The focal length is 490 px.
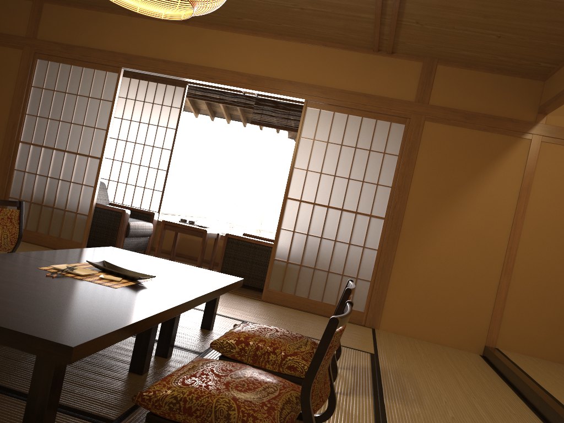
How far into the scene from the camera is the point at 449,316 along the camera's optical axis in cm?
434

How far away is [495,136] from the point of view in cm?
431

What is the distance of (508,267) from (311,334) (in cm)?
190

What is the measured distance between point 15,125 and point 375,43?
12.2 ft

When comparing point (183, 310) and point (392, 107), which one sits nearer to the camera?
point (183, 310)

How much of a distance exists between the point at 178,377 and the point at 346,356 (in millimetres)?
1672

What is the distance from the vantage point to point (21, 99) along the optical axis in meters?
5.07

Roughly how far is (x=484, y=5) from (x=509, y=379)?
2.62 meters

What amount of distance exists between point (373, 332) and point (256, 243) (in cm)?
150

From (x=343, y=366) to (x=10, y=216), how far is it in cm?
244

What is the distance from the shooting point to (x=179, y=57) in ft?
15.8

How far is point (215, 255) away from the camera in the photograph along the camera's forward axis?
5.80 meters

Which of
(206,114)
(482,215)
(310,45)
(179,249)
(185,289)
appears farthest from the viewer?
(206,114)

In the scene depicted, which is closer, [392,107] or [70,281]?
[70,281]

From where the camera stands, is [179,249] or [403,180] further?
[179,249]

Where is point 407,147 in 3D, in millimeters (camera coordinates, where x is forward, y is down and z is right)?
(4420, -664, 1139)

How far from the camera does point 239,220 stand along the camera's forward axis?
41.6 feet

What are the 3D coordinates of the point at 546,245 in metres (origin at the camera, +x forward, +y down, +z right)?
(4.23, 0.21, 2.29)

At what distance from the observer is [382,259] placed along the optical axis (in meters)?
4.44

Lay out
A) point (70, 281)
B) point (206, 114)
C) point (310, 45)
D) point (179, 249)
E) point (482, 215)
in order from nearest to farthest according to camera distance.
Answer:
point (70, 281) < point (482, 215) < point (310, 45) < point (179, 249) < point (206, 114)

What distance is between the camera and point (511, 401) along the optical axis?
3.06m

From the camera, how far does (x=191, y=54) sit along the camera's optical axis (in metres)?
4.79

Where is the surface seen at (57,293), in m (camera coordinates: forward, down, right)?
(1.89, 0.28, -0.87)
